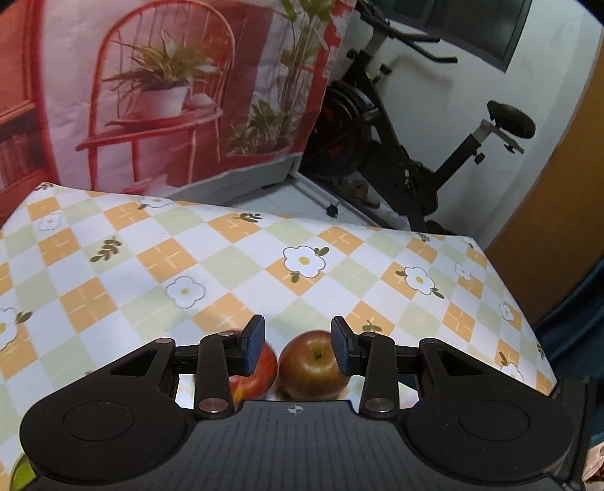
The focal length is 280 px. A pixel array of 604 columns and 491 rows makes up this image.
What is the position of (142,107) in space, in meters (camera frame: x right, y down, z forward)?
(-0.389, -0.374, 0.562)

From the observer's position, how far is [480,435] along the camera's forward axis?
0.140 ft

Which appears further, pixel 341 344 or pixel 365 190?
pixel 365 190

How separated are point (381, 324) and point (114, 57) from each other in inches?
28.81

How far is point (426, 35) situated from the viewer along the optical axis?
2.071 feet

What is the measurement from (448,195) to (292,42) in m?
1.007

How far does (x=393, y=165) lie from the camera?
3.609 ft

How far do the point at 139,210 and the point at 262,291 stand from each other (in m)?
0.214

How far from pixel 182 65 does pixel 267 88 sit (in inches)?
13.79

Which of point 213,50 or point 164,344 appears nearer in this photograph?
point 164,344

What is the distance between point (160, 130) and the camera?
2.138 feet

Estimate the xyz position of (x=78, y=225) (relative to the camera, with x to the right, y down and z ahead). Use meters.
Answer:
(-0.296, -0.041, 0.298)

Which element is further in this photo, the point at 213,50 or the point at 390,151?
the point at 390,151

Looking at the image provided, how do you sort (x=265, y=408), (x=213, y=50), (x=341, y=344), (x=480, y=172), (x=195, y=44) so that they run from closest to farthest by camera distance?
(x=265, y=408) < (x=341, y=344) < (x=195, y=44) < (x=213, y=50) < (x=480, y=172)

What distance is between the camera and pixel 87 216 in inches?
12.36

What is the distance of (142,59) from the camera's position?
46.7 centimetres

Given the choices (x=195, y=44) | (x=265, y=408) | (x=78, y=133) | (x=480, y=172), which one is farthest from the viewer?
(x=480, y=172)

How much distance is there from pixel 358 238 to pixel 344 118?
91.7cm

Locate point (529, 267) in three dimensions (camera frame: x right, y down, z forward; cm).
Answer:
(70.4, 3.8, 63.9)

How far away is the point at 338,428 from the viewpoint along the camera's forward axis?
2.10 inches

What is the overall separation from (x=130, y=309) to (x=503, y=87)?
4.812 ft

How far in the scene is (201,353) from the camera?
8.7cm

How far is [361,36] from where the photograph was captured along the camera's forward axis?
0.950 metres
